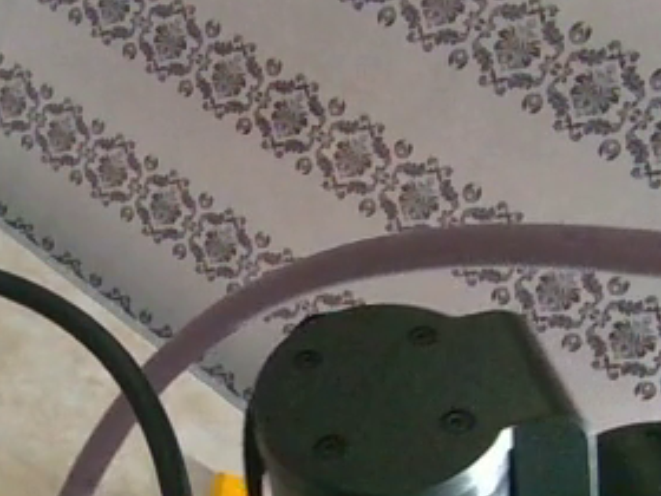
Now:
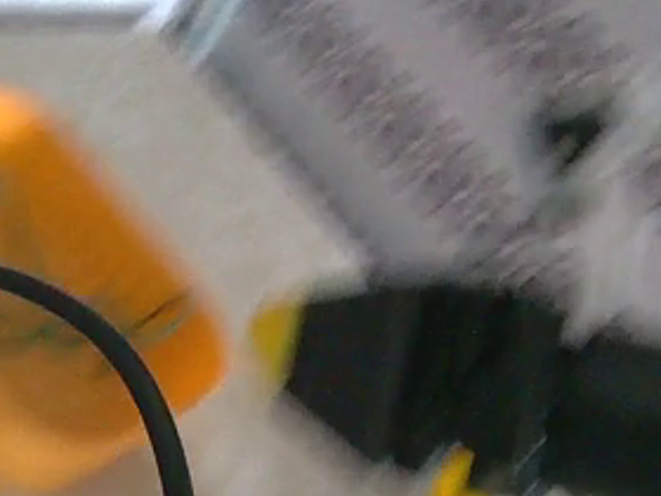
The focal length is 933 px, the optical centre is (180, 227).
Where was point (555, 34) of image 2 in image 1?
[217, 56]
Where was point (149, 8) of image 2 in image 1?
out of view
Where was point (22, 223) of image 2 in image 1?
out of view
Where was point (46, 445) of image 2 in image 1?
out of view
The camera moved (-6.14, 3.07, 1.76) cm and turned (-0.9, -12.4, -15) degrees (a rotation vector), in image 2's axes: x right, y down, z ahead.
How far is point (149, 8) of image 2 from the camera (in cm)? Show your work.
In image 1: out of view, so can't triangulate
Depth ≈ 90.0 cm
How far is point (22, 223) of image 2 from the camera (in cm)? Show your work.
In image 1: out of view, so can't triangulate
Depth ≈ 60.1 cm
